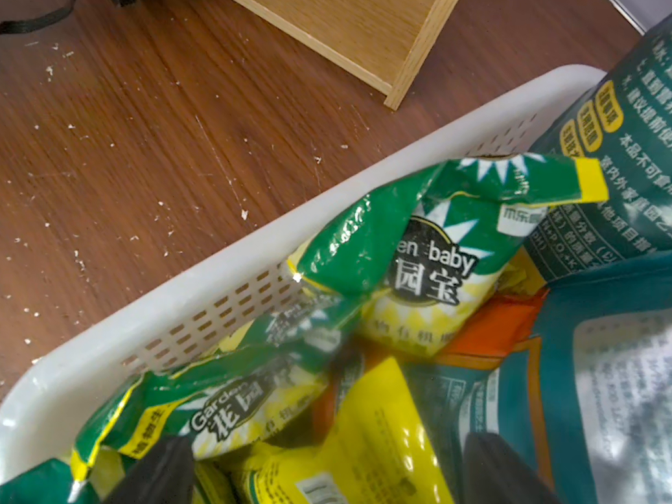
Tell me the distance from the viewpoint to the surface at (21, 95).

The camera is separated from the surface at (21, 95) by 283 millimetres.

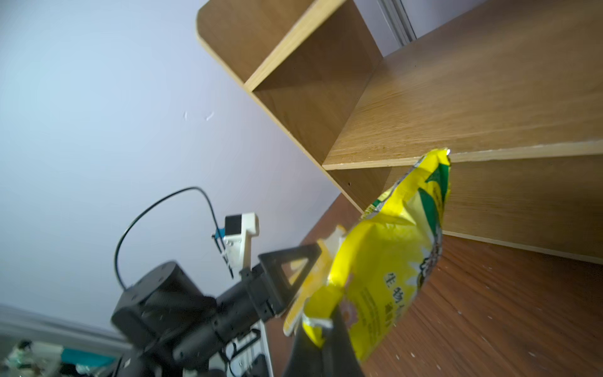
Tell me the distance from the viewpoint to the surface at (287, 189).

The camera is separated from the surface at (287, 189) by 587 millimetres.

